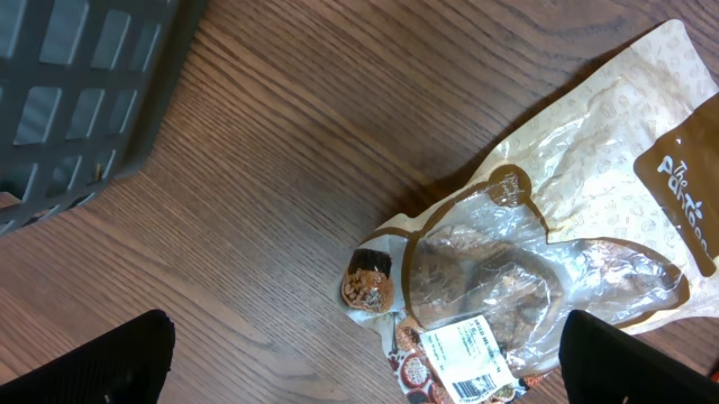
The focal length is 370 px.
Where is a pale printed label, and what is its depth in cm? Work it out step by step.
Pixel: (465, 357)
Edges: (438, 374), (497, 345)
Apparent size = √((497 - 438)² + (374 - 345)²) = 66 px
Physical size ≈ 3.8 cm
Depth = focal length · physical size / apparent size = 370 · 3.8 / 66 = 21.3 cm
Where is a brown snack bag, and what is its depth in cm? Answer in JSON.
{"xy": [575, 229], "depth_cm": 18.4}
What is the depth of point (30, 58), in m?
0.13
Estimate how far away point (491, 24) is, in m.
0.19
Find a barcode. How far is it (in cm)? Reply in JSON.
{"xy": [467, 386], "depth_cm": 20.9}
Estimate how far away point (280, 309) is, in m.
0.26
